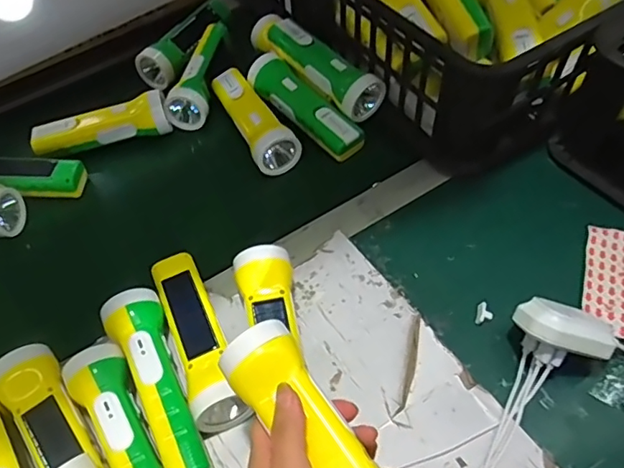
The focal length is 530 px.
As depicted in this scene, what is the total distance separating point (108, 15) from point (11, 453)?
0.55 meters

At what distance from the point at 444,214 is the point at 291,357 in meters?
0.29

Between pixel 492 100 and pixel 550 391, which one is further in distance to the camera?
pixel 492 100

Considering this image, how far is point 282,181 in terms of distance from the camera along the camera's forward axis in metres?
0.70

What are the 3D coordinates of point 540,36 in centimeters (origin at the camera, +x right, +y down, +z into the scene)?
(23.1, -20.0, 56.3)

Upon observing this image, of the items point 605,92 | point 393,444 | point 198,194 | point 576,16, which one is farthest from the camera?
point 198,194

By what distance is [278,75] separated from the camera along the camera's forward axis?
641 mm

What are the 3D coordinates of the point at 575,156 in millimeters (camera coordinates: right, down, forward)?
(268, -79, 566)

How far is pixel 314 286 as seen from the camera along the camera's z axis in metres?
0.51

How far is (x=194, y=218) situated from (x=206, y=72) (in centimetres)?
18.7

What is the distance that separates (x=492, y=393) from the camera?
43.9 cm

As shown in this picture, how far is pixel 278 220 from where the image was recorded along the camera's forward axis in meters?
0.71

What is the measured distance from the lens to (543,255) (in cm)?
51.8

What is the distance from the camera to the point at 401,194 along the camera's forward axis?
0.57 metres

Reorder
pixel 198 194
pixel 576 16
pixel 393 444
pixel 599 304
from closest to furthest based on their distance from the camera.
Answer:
pixel 393 444, pixel 599 304, pixel 576 16, pixel 198 194

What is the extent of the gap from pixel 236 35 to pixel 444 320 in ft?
1.67

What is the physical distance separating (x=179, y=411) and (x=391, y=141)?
40.4 centimetres

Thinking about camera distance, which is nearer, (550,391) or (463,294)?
(550,391)

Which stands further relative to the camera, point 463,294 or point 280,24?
point 280,24

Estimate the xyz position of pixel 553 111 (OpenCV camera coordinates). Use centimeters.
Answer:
(25.7, -13.0, 59.0)

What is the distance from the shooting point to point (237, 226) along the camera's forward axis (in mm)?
707

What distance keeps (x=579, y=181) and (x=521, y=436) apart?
27.7 cm

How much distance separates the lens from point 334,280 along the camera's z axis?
51.0cm
